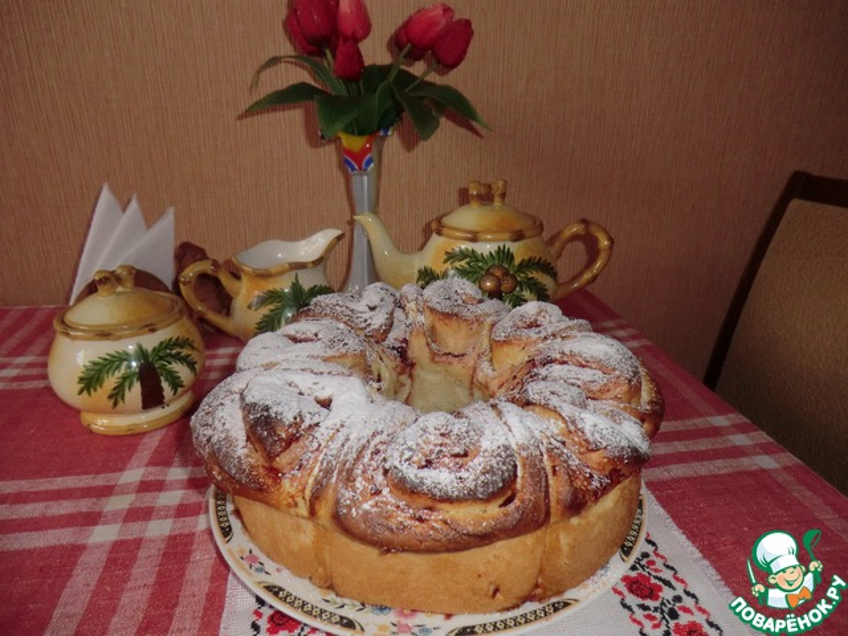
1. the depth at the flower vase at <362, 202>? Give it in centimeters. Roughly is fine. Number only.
75
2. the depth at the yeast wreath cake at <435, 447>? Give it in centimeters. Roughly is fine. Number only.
43
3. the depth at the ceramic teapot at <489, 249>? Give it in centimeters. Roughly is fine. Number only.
67
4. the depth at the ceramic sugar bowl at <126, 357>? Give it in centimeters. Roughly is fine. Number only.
57
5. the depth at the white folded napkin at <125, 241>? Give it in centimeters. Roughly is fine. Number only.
72
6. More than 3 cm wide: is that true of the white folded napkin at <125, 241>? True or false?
true
